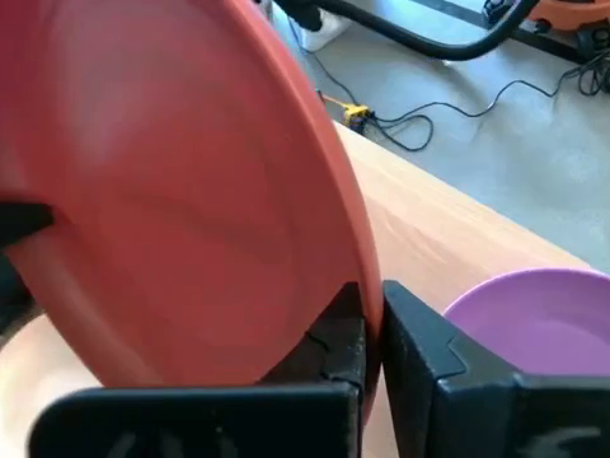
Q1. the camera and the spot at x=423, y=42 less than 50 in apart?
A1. No.

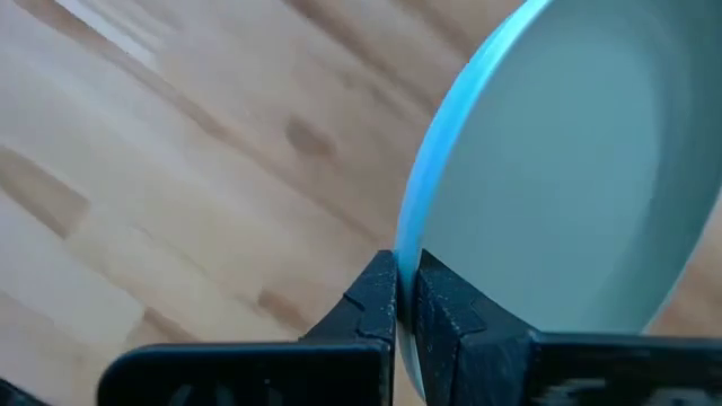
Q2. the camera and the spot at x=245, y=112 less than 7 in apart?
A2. No.

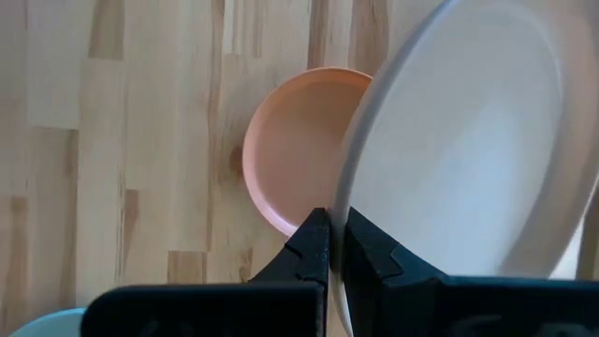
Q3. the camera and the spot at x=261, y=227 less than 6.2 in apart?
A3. No.

